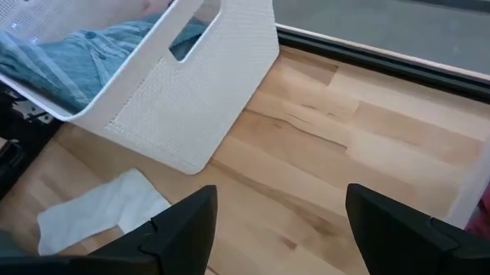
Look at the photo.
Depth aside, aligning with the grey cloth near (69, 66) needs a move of 22 cm to the left and 4 cm up.
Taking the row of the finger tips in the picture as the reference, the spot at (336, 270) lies below it.
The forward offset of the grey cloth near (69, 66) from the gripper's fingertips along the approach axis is 21 cm.
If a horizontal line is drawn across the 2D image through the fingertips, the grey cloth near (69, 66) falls above it.
